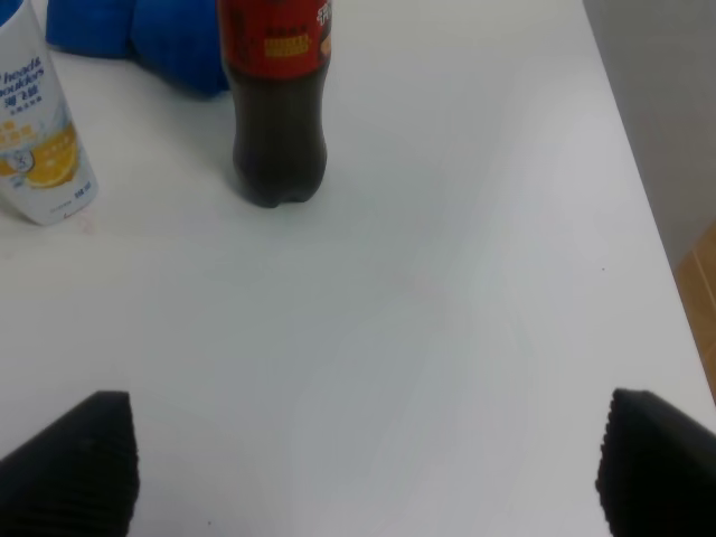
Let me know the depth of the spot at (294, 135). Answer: Approximately 410 millimeters
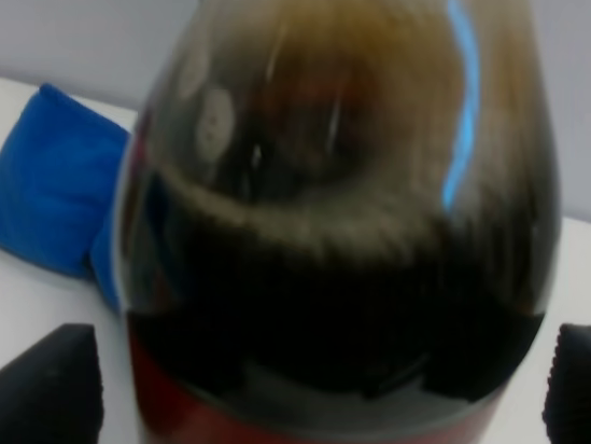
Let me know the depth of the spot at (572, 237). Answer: Approximately 368 millimeters
